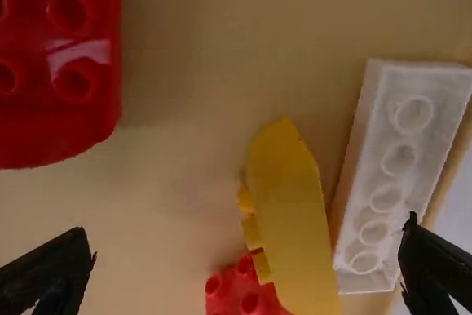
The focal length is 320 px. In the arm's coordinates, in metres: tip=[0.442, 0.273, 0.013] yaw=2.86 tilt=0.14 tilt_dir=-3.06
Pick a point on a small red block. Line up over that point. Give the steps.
Small red block: pixel (246, 300)
Where the gripper would land: (238, 202)
Error right in the image ≈ 0.002 m
Error up in the image ≈ -0.036 m
Image right, in the arm's axes = (cos(yaw), sin(yaw)) = (cos(2.86), sin(2.86)) = (-0.961, 0.278)
Image up, in the arm's axes = (-sin(yaw), cos(yaw)) = (-0.278, -0.961)
Move = error right × image right + error up × image up = 0.002 × (-0.961, 0.278) + (-0.036) × (-0.278, -0.961) = (0.008, 0.035) m
Target = tip + move = (0.442, 0.273) + (0.008, 0.035) = (0.450, 0.308) m
Length of the move = √(0.008² + 0.035²) = 0.036 m
Already lined up (within 0.02 m)? 0.036 ≥ 0.02, so no
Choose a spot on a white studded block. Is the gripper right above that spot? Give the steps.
White studded block: pixel (400, 174)
Where the gripper would land: (238, 202)
Error right in the image ≈ 0.057 m
Error up in the image ≈ 0.010 m
Image right, in the arm's axes = (cos(yaw), sin(yaw)) = (cos(2.86), sin(2.86)) = (-0.961, 0.278)
Image up, in the arm's axes = (-sin(yaw), cos(yaw)) = (-0.278, -0.961)
Move = error right × image right + error up × image up = 0.057 × (-0.961, 0.278) + 0.010 × (-0.278, -0.961) = (-0.058, 0.006) m
Target = tip + move = (0.442, 0.273) + (-0.058, 0.006) = (0.384, 0.279) m
Length of the move = √((-0.058)² + 0.006²) = 0.058 m
Lined up (within 0.02 m)? 0.058 ≥ 0.02, so no
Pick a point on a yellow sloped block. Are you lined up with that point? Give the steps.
Yellow sloped block: pixel (291, 215)
Where the gripper would land: (238, 202)
Error right in the image ≈ 0.014 m
Error up in the image ≈ 0.009 m (measured parallel to the ground, though from here the point appears below the landing spot)
Image right, in the arm's axes = (cos(yaw), sin(yaw)) = (cos(2.86), sin(2.86)) = (-0.961, 0.278)
Image up, in the arm's axes = (-sin(yaw), cos(yaw)) = (-0.278, -0.961)
Move = error right × image right + error up × image up = 0.014 × (-0.961, 0.278) + 0.009 × (-0.278, -0.961) = (-0.016, -0.005) m
Target = tip + move = (0.442, 0.273) + (-0.016, -0.005) = (0.426, 0.268) m
Length of the move = √((-0.016)² + (-0.005)²) = 0.017 m
Lined up (within 0.02 m)? 0.017 < 0.02, so yes
